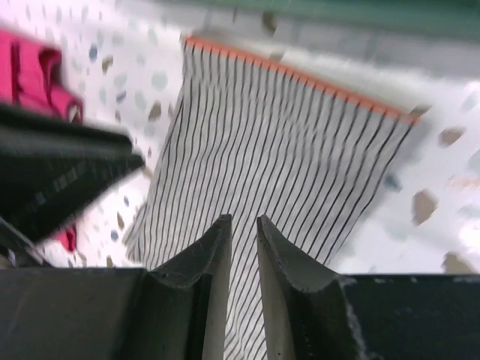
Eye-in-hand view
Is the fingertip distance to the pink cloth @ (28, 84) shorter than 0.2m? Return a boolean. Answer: False
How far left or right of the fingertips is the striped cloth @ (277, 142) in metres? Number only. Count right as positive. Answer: 0.024
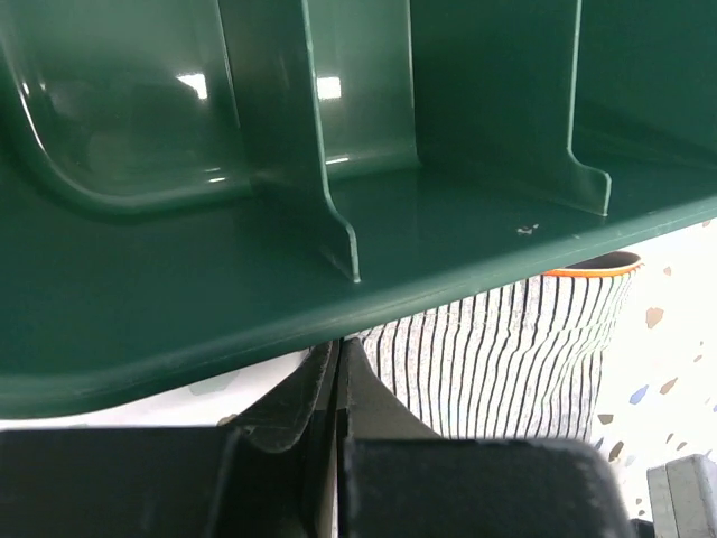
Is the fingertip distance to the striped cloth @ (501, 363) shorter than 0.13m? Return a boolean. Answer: True
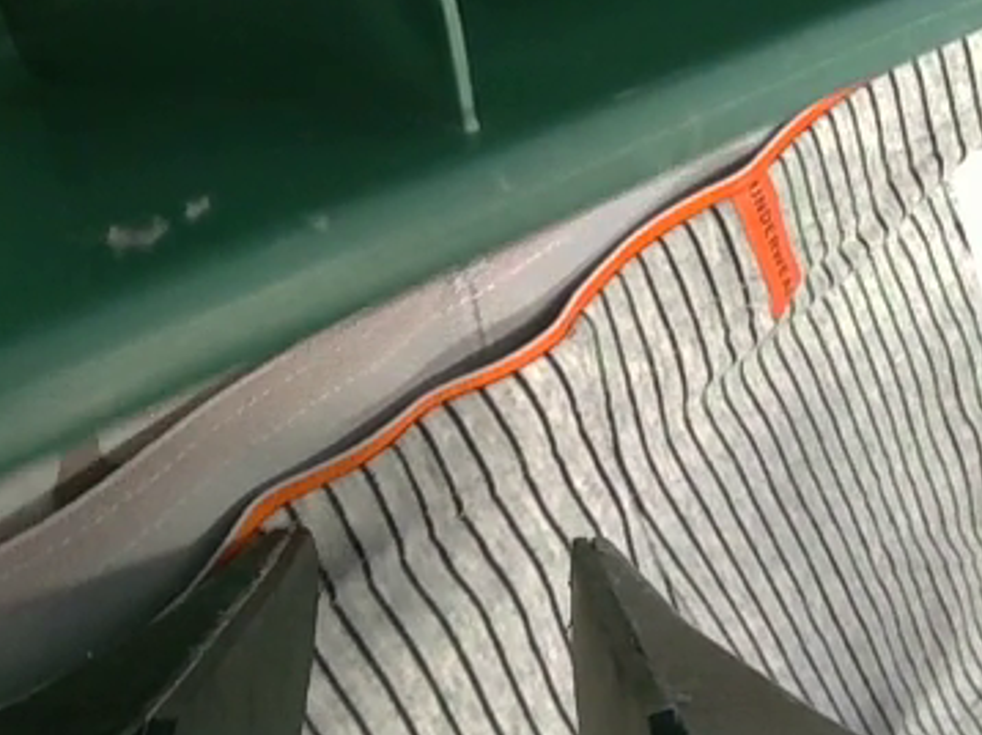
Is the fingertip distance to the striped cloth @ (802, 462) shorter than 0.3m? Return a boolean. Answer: True
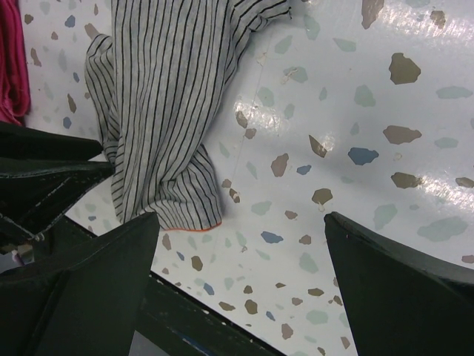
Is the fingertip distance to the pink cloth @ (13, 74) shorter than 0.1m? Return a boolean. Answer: False
